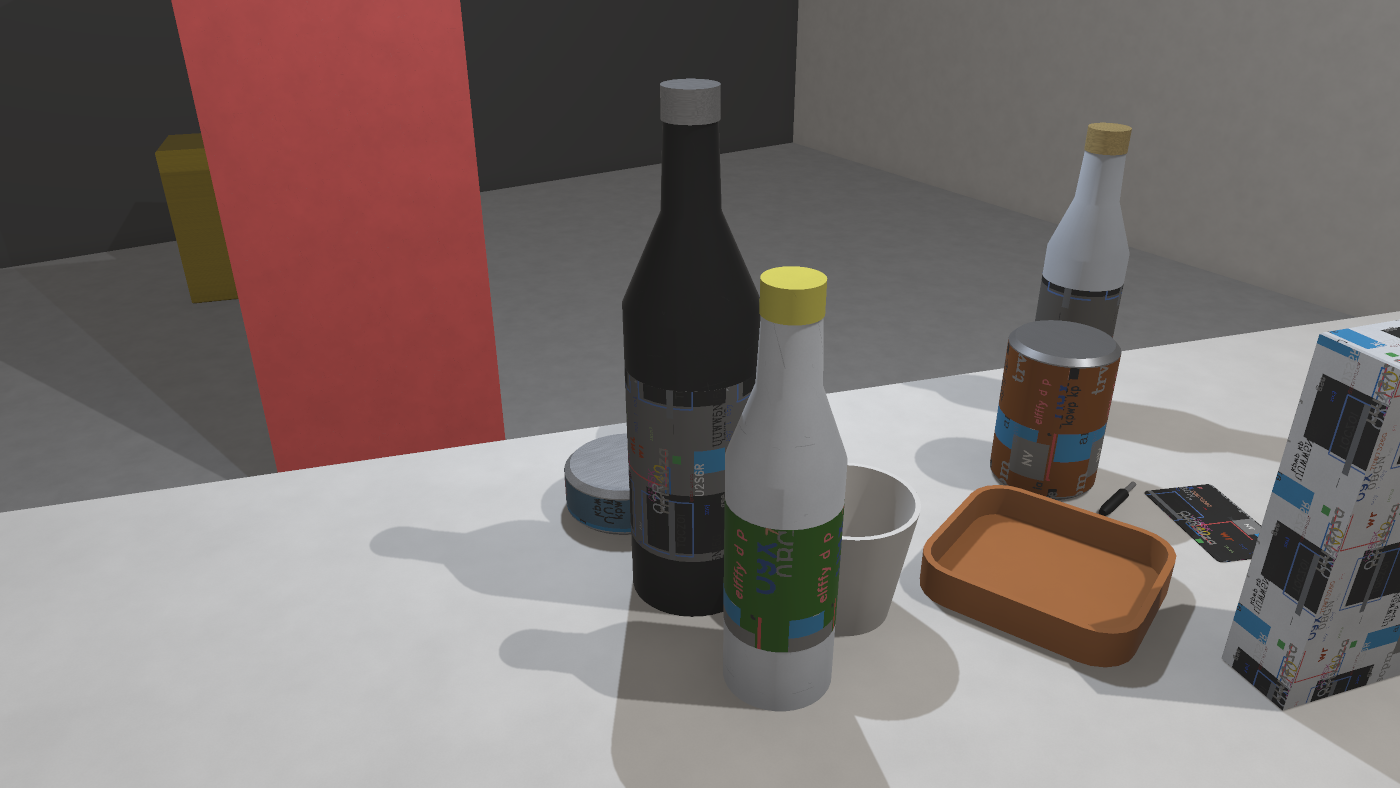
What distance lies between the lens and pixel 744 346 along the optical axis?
1.739ft

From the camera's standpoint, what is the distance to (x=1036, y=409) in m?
0.68

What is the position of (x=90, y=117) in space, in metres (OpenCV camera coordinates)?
(-2.022, -0.917, 3.321)

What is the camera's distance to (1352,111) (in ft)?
9.24

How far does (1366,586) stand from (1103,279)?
0.31 meters

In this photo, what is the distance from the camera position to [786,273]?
45.5cm

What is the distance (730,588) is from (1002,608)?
17.4cm

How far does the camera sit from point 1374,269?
9.418ft

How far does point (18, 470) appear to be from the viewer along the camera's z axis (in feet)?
7.17

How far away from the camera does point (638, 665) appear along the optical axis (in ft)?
1.83

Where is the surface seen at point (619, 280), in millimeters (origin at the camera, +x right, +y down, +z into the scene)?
(-260, -366, 3230)

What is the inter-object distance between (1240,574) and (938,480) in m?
0.20

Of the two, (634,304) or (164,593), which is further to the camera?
(164,593)

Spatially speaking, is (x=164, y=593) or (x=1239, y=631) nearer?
(x=1239, y=631)

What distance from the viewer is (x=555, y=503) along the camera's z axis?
706 mm

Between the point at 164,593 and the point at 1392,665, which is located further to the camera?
the point at 164,593

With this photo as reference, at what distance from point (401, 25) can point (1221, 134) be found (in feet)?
8.50
